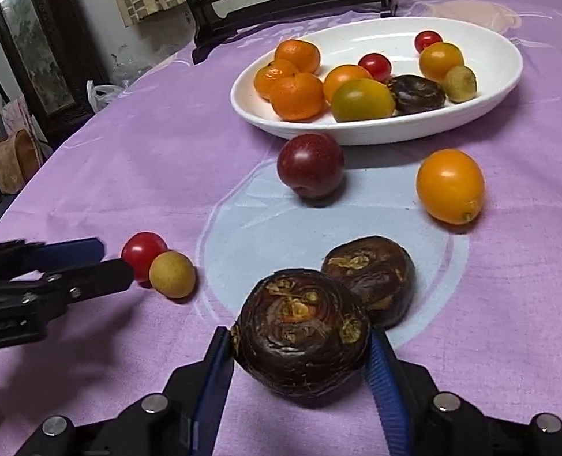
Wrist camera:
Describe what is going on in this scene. A black gripper is closed around a dark brown, wrinkled round object on a table with a purple covering. Several small round fruits lie nearby, and a white dish behind them holds more fruit in orange, red, green and brown. Another dark gripper or mechanical part reaches in from the left.
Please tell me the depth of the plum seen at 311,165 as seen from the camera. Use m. 0.191
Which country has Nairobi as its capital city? Nairobi is the capital city of Kenya.
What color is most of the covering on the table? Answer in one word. Purple
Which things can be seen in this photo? There are black gripper fingers, dark brown wrinkled round objects, small red, orange and greenish fruits, a white dish and a tablecloth.
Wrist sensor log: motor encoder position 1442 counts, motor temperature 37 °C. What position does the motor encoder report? The motor encoder reports a position of 1442 counts.
